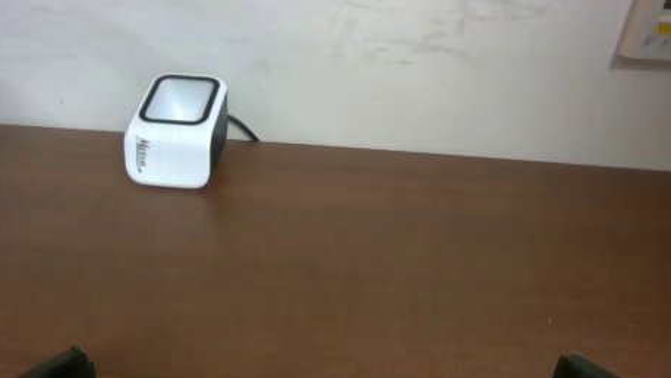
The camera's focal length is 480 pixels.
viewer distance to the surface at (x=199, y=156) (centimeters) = 48.5
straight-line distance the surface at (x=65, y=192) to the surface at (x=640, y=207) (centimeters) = 63.0
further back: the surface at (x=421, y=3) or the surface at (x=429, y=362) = surface at (x=421, y=3)
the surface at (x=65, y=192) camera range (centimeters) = 47.6
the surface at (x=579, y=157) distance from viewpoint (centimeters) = 64.8
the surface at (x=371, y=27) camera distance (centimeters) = 57.1
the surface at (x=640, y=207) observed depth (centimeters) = 55.0
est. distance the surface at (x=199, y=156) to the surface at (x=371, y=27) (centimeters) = 25.5
